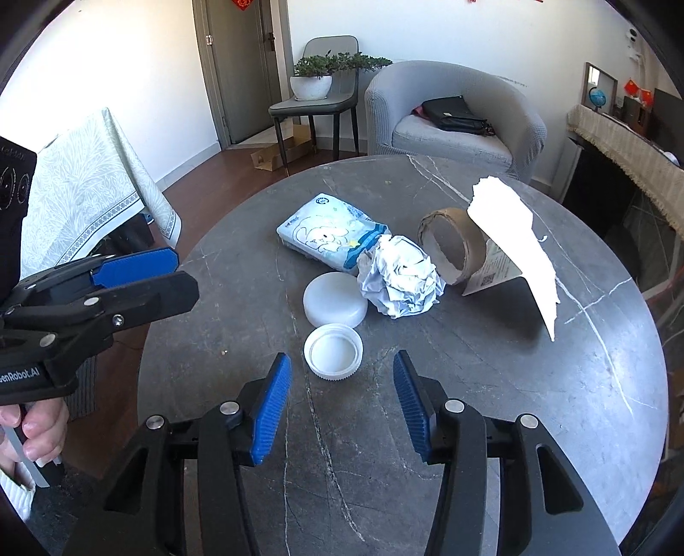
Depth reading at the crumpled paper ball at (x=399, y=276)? 5.3 inches
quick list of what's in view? tissue pack, crumpled paper, cardboard ring, torn card, white caps, round table, chairs, plant, grippers
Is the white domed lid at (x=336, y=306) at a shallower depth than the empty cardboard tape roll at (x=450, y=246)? yes
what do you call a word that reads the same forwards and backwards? It's called a palindrome.
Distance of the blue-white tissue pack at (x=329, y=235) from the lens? 7.2 inches
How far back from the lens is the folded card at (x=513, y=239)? 5.1 inches
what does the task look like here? Looks like someone is using hand-held grippers to pick up or clear small items off a round table.
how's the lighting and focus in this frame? bright, even indoor light; mostly sharp
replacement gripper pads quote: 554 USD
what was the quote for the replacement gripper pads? The quote was 554 USD.
